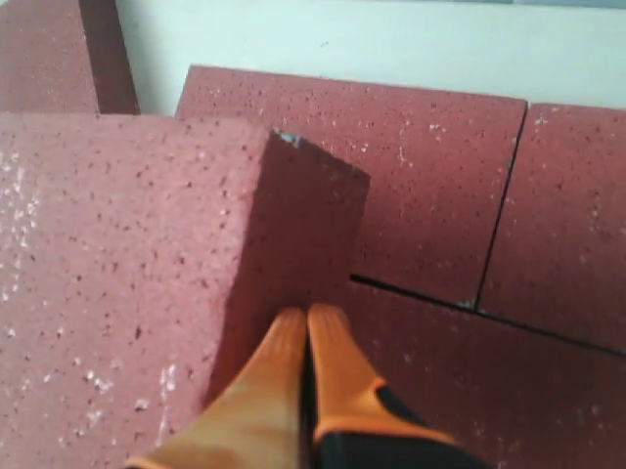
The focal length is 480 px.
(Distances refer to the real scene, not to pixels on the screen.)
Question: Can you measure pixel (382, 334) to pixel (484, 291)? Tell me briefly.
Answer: Just about 2.3 inches.

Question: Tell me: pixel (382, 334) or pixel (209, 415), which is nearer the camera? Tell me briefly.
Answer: Looks like pixel (209, 415).

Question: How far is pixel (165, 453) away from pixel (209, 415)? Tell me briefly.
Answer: Around 0.4 inches.

